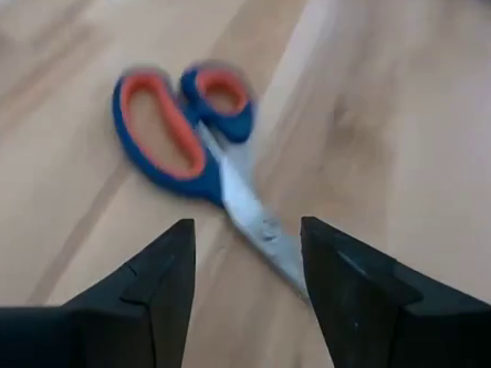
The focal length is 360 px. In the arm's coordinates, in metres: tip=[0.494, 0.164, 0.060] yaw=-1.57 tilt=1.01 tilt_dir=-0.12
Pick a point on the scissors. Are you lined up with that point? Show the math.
Scissors: at (213, 181)
Going straight down, the gripper lands at: (213, 288)
Error right in the picture: about -0.002 m
Error up in the picture: about 0.048 m
Picture right, in the arm's axes = (cos(yaw), sin(yaw)) = (cos(-1.57), sin(-1.57)) = (0.001, -1.000)
Picture up, in the arm's axes = (-sin(yaw), cos(yaw)) = (1.000, 0.001)
Move = error right * picture right + error up * picture up = -0.002 * (0.001, -1.000) + 0.048 * (1.000, 0.001) = (0.048, 0.002) m
New position = tip + move = (0.494, 0.164) + (0.048, 0.002) = (0.542, 0.166) m
Length of the move = sqrt(0.048^2 + 0.002^2) = 0.048 m
Lined up (within 0.02 m)? 0.048 >= 0.02, so no
